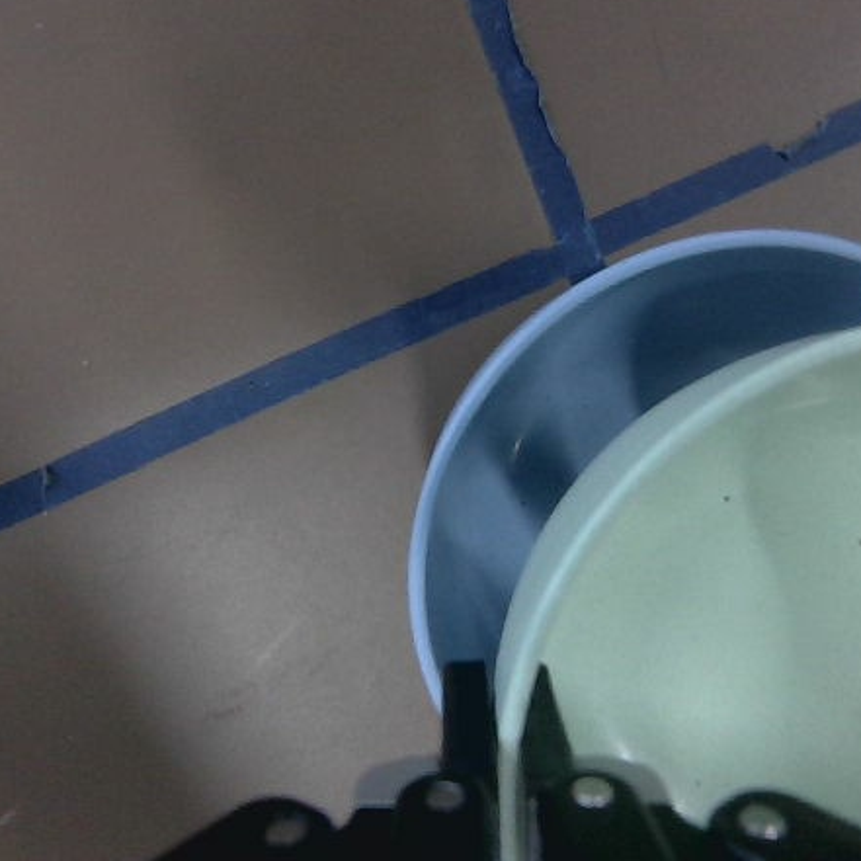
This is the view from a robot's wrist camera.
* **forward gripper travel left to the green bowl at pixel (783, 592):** 0.9 inches.
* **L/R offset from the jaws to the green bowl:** Right 2.4 inches.
